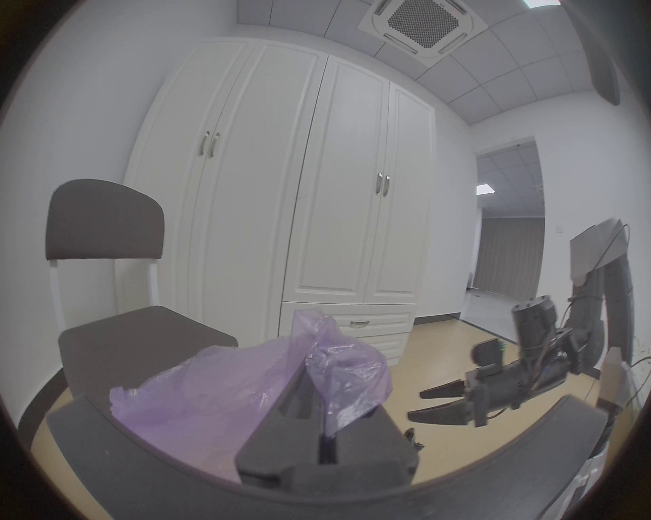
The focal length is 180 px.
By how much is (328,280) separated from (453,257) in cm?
184.1

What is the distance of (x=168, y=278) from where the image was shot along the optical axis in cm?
56.7

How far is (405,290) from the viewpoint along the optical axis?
93.3 cm

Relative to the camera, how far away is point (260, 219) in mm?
659

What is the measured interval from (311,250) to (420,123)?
1044mm

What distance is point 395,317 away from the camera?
92.9 cm

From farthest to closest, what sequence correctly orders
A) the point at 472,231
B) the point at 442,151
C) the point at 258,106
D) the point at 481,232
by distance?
the point at 481,232, the point at 472,231, the point at 442,151, the point at 258,106

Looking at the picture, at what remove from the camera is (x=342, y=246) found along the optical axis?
781mm

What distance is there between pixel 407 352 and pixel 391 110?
1.643 metres

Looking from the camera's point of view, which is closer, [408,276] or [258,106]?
[258,106]

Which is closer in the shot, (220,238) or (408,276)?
(220,238)

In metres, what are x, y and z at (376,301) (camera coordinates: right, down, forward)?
(0.267, 0.214, 0.880)

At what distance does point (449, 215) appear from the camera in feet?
5.557

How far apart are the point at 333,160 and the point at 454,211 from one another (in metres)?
1.786

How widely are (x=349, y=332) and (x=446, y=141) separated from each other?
2354mm

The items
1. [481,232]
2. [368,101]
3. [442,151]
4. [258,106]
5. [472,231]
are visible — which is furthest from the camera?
[481,232]

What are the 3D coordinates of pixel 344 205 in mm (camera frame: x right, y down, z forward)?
(88, -246, 758)

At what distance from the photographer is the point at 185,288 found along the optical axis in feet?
1.951

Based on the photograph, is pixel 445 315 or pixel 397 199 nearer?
pixel 397 199

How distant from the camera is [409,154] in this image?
831mm

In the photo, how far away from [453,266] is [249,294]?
2.198 meters

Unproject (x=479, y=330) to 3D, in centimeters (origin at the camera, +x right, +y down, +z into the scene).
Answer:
(192.1, 86.9, 163.8)

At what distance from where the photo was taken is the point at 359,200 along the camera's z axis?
2.543 feet
